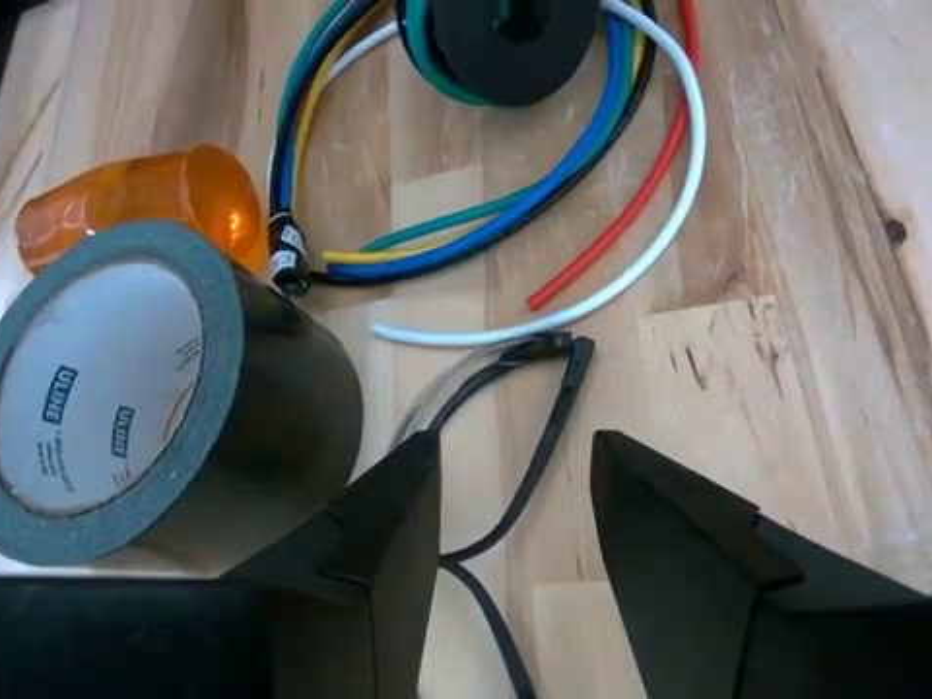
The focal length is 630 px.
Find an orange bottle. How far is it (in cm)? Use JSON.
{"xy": [134, 195], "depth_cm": 24.5}
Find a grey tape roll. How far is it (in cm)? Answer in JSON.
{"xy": [134, 420], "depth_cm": 23.8}
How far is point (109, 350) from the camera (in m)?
0.218
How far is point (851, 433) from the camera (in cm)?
17.7
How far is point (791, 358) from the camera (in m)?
0.189
